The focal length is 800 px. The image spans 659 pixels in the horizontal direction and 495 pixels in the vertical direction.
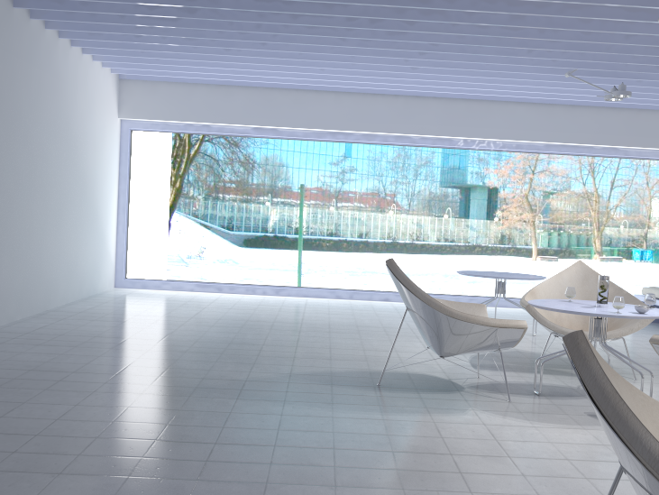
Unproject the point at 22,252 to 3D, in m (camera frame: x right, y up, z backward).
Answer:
(-2.53, -0.05, -6.64)

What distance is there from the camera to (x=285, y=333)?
261 inches

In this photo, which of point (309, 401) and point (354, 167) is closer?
point (309, 401)

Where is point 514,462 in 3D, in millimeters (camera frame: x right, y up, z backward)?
(769, -897, -3297)

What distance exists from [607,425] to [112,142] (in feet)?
27.4

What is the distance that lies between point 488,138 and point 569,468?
261 inches

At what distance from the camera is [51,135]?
7201 mm

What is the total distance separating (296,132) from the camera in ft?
31.4

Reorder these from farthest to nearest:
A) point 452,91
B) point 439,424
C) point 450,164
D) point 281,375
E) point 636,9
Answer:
point 450,164 > point 452,91 > point 636,9 > point 281,375 > point 439,424

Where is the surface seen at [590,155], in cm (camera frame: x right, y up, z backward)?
(314, 111, -961)

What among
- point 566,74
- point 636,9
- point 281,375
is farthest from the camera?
point 566,74

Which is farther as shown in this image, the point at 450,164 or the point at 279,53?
the point at 450,164

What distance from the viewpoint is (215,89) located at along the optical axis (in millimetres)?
9402

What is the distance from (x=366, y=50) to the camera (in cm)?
728

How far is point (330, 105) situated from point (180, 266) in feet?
11.1

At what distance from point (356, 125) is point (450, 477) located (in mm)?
6770

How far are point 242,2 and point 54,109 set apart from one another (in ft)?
7.72

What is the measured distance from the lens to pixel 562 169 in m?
11.2

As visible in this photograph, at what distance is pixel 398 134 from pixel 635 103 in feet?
8.90

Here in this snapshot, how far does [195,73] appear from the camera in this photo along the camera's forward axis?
902cm

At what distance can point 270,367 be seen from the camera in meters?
5.11

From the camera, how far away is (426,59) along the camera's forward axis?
7.28 m

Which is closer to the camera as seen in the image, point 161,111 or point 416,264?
point 161,111
